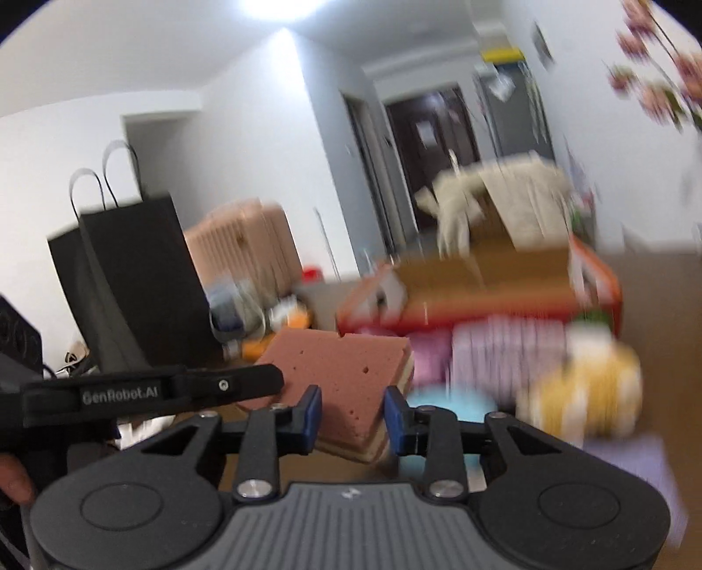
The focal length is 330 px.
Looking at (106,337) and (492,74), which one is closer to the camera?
(106,337)

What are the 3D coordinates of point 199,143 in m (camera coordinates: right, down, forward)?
(-1.736, -1.957, 3.013)

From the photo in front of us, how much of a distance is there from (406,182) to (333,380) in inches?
193.94

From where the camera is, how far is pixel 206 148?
9.892ft

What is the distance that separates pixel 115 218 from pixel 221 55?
314.7cm

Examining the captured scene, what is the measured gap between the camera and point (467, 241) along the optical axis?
109.3cm

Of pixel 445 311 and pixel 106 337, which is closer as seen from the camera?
pixel 445 311

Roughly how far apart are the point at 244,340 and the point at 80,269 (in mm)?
340

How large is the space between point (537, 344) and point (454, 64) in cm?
490.1

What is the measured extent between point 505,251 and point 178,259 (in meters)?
0.579

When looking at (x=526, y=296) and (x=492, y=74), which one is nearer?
(x=526, y=296)

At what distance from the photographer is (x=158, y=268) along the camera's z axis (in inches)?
18.89

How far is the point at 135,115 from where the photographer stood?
2.171 meters

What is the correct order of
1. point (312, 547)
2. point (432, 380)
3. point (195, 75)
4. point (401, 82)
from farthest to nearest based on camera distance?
point (401, 82) → point (195, 75) → point (432, 380) → point (312, 547)

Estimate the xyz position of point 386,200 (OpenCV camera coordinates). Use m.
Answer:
(0.435, -1.522, 4.064)

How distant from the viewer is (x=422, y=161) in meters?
4.323

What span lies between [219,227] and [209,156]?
10.275ft

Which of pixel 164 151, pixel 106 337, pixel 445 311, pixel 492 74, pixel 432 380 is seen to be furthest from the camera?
pixel 164 151

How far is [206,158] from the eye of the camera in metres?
3.069

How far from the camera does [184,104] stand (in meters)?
2.630

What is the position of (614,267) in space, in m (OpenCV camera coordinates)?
(0.471, -0.088, 0.444)

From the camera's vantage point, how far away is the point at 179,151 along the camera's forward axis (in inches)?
123.83

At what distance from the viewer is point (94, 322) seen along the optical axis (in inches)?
15.32
